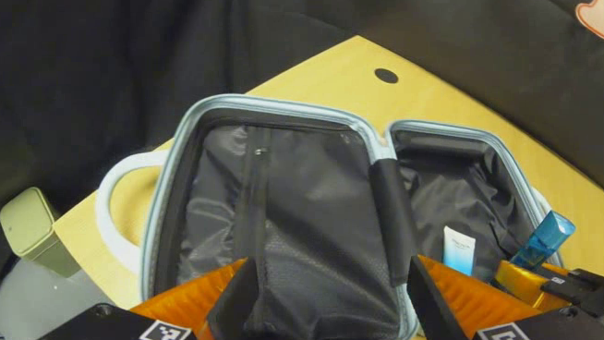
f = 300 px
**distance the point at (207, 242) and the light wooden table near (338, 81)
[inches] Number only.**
16.3

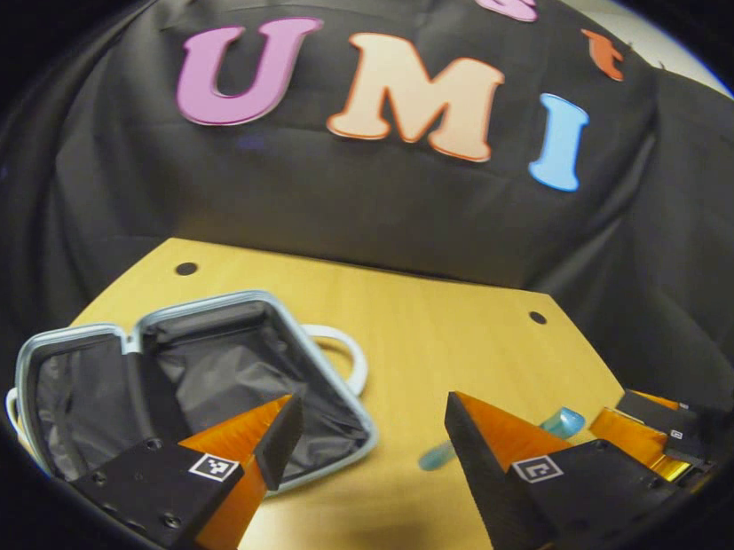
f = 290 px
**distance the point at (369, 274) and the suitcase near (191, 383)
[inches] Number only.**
17.8

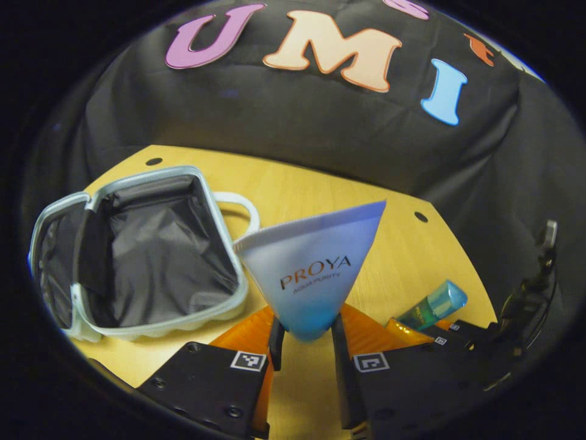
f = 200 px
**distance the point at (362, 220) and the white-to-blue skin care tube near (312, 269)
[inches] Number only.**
1.0

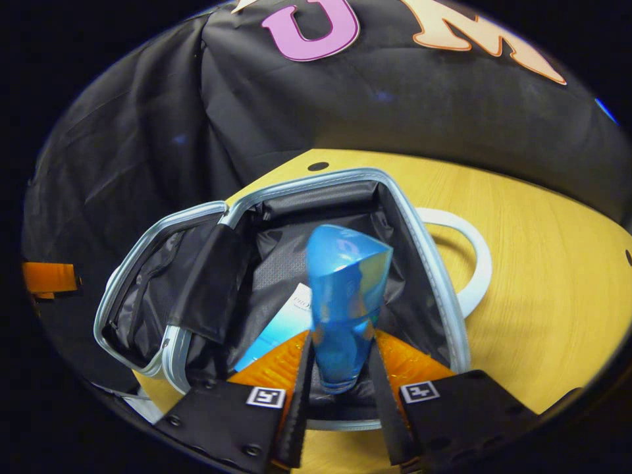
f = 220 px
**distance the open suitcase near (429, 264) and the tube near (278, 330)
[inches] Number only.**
6.1

